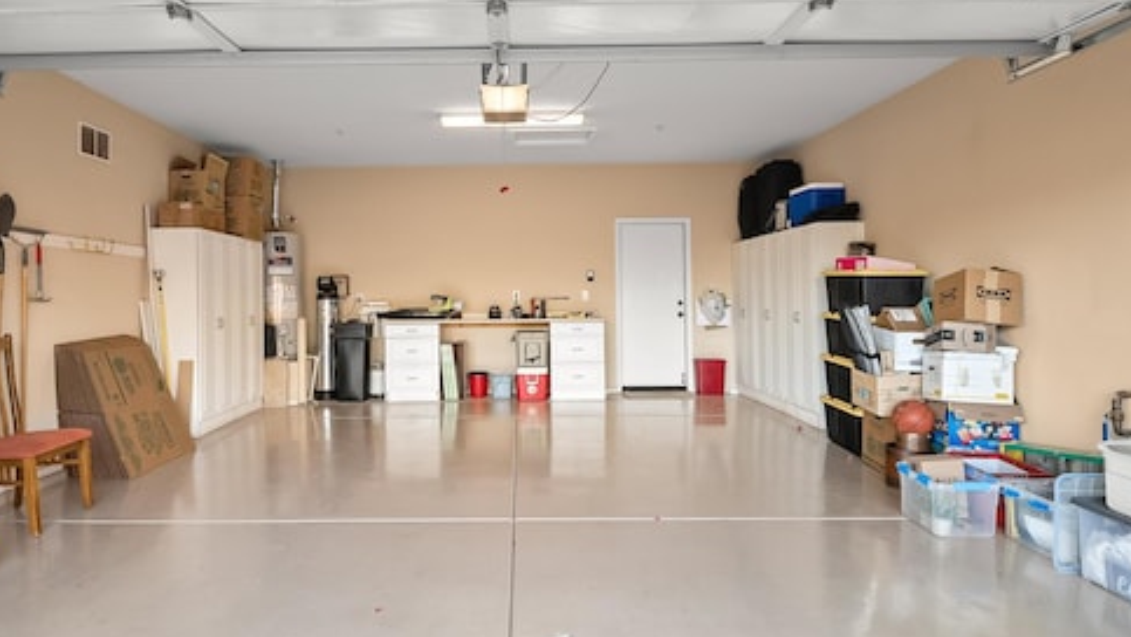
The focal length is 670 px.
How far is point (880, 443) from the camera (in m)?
4.26
